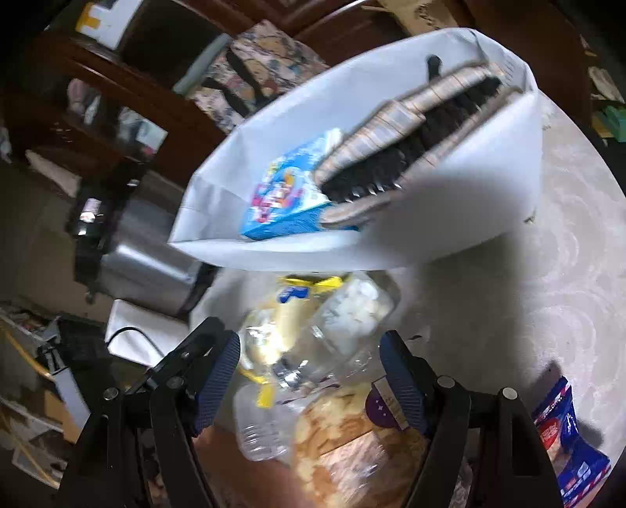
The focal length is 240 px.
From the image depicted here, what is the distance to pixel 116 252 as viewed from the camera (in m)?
0.252

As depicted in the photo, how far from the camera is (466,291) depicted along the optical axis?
127mm

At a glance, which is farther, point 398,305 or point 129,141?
point 129,141

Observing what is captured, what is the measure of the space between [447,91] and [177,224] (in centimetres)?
29.3

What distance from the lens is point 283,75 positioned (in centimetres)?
31.8

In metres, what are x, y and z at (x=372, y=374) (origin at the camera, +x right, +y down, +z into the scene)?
(0.043, 0.069, 0.148)

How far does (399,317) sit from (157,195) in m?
0.352

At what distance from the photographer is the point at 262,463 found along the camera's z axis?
16.9 centimetres

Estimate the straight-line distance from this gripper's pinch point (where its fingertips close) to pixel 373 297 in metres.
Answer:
0.045

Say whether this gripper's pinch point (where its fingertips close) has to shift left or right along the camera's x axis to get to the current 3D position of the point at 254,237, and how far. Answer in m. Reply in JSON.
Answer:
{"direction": "left", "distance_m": 0.050}

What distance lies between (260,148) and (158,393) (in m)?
0.257

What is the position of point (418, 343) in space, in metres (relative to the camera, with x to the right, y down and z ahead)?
(0.069, 0.045, 0.136)

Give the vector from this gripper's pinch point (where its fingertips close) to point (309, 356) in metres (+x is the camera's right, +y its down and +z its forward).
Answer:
(-0.001, 0.014, 0.011)

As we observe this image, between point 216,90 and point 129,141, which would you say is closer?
point 216,90

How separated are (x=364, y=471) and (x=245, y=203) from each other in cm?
33.9

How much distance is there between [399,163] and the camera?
0.106 metres

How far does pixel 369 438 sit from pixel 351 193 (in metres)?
0.132

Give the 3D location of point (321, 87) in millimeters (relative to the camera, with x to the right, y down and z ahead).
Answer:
(11, -158, 162)

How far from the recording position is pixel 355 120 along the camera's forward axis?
184 millimetres

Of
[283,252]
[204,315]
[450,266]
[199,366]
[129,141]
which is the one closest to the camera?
[199,366]

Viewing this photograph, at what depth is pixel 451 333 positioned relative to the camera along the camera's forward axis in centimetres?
12.4

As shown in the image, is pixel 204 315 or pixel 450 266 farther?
pixel 204 315

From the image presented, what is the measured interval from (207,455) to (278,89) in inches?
23.44

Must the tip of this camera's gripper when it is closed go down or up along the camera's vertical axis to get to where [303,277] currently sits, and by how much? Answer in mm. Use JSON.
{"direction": "up", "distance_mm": 32}

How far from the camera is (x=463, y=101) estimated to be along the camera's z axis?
0.235 ft

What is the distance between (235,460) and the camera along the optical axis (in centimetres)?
19.0

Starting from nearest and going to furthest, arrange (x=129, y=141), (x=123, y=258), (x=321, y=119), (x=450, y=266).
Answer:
(x=450, y=266) → (x=321, y=119) → (x=123, y=258) → (x=129, y=141)
